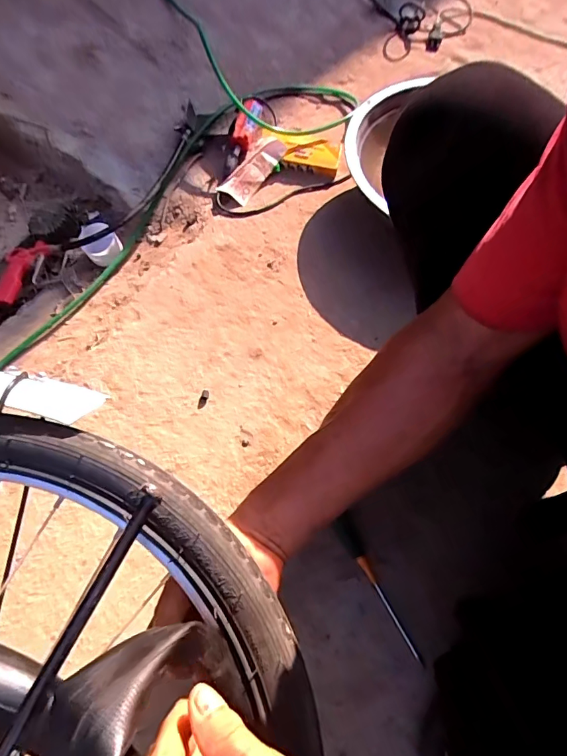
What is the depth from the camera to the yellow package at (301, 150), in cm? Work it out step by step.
Opposite edges: (261, 137), (340, 157)
True span across the view ≈ 15.4 cm
Span in the image = √((340 − 261)² + (157 − 137)²) = 81 px
Focal length ≈ 440 px
Distance = focal length × true span ÷ span in the image = 440 × 15.4 ÷ 81 = 83.7 cm
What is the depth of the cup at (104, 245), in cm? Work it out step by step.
Opposite edges: (82, 226), (115, 259)
True span across the view ≈ 7.7 cm
Span in the image = √((115 − 82)² + (259 − 226)²) = 47 px
Distance = focal length × true span ÷ span in the image = 440 × 7.7 ÷ 47 = 72.1 cm
